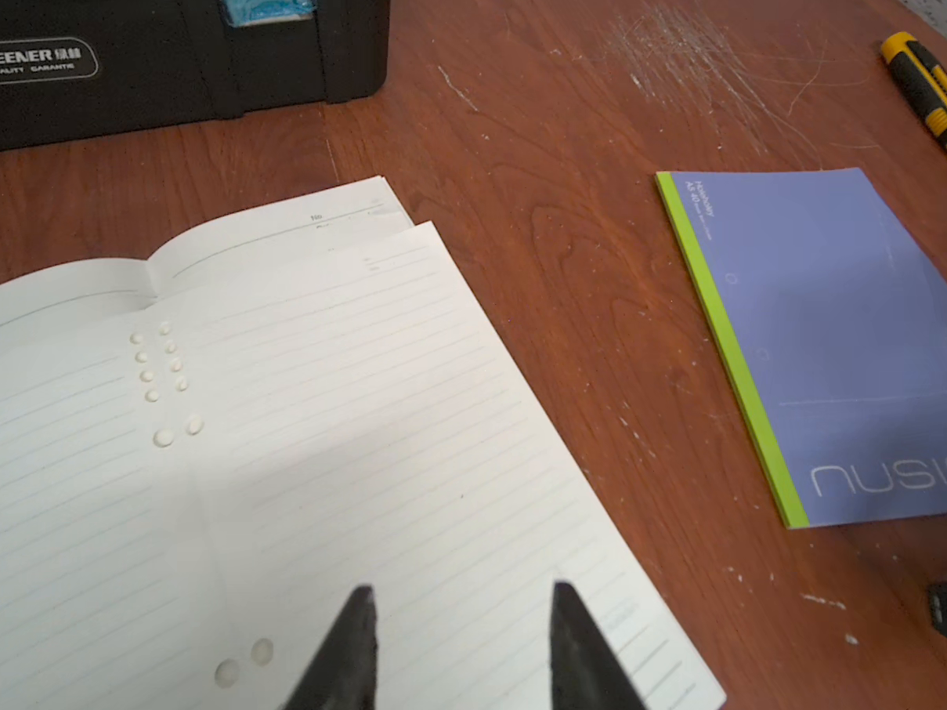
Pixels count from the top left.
> If the hand keeps moving straight where it points, how far until the fingertips are level with the open notebook at column 52, row 471?
10.2 centimeters
> If the gripper were to line up with the open notebook at column 52, row 471, would it shift left or right?
left
